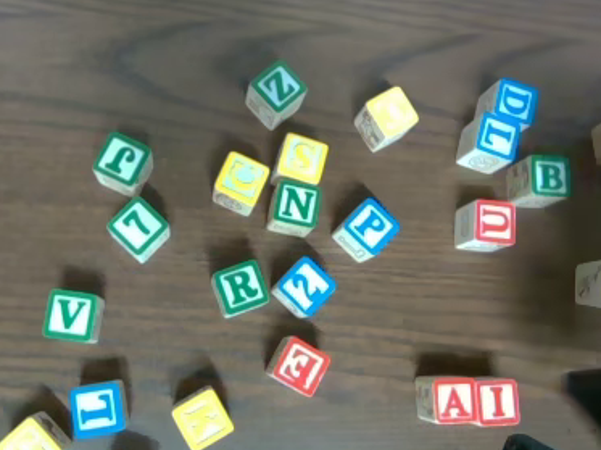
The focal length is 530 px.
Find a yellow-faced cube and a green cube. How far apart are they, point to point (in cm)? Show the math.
Yellow-faced cube: at (305, 152), depth ~ 35.9 cm
Green cube: at (123, 168), depth ~ 34.5 cm
Gap in the image plane ~ 12.2 cm
Depth gap = 35.9 - 34.5 = 1.4 cm
Distance = sqrt(gap in the image plane**2 + depth gap**2) = sqrt(12.2**2 + 1.4**2) = 12.3 cm
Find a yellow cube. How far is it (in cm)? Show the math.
Location: (200, 416)
Edge pixels: (189, 397), (214, 442)
Apparent size = sqrt((214 - 189)**2 + (442 - 397)**2) = 51 px
Actual size ~ 3.2 cm
Distance = focal length * actual size / apparent size = 530 * 3.2 / 51 = 33.3 cm
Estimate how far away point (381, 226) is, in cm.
35.8
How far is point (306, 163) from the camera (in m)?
0.36
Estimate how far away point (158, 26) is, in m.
0.39
